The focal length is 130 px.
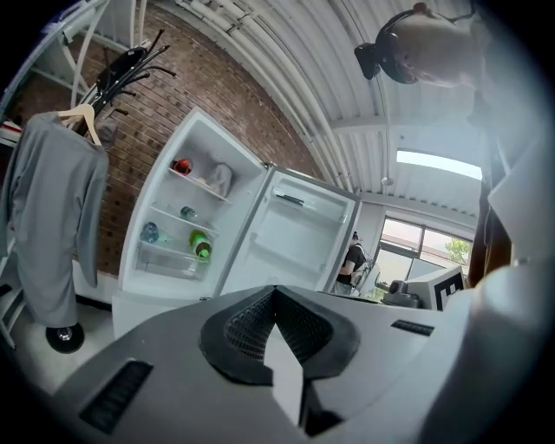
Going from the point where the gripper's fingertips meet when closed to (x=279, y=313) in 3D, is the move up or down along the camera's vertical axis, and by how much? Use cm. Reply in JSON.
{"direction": "down", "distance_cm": 2.3}

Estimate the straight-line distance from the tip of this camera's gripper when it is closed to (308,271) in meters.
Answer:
0.485

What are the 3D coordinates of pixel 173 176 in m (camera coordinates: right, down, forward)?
(-0.669, -0.296, 0.699)

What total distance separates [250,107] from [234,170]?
825mm

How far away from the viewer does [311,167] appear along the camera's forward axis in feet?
6.354

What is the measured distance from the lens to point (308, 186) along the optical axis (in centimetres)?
60.3

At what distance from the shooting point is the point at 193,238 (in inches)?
29.11

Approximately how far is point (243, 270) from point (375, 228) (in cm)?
300.0

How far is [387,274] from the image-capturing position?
2.174m

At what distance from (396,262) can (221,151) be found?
3409mm

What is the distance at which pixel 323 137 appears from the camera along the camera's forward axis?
155.2 cm

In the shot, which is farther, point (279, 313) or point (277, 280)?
point (277, 280)

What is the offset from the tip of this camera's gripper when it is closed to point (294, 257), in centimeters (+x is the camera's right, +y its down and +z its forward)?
(7.0, 10.6, 45.2)

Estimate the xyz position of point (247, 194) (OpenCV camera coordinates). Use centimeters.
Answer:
(-16.4, -15.3, 71.7)

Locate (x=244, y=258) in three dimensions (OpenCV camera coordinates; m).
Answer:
(-0.155, 0.176, 0.599)

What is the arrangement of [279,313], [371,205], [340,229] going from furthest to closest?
1. [371,205]
2. [340,229]
3. [279,313]

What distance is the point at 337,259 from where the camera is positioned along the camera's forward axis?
1.734ft

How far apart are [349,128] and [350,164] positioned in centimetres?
89.3

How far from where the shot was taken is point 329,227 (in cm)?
55.8

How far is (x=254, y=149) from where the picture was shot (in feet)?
3.948

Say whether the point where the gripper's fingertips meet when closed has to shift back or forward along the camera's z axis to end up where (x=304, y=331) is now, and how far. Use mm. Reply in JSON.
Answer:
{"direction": "back", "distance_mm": 39}

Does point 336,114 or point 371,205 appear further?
point 371,205

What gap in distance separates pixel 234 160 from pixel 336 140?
1715mm

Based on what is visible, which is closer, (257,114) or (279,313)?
(279,313)

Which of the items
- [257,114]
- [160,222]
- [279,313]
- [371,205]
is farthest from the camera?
[371,205]

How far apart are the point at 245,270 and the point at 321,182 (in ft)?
1.822

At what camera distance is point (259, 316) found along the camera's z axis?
0.085 meters
